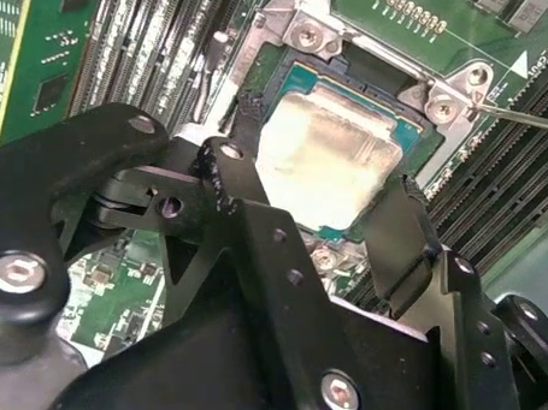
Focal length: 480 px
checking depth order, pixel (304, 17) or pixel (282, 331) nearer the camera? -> Pixel (282, 331).
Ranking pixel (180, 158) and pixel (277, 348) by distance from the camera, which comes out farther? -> Pixel (180, 158).
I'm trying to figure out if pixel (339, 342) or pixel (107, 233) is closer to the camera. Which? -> Pixel (339, 342).
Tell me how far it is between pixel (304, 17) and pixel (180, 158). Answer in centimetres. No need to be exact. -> 5cm.
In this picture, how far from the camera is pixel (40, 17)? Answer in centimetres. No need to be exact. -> 11cm.
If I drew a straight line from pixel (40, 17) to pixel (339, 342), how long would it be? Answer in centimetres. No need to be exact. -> 10cm.
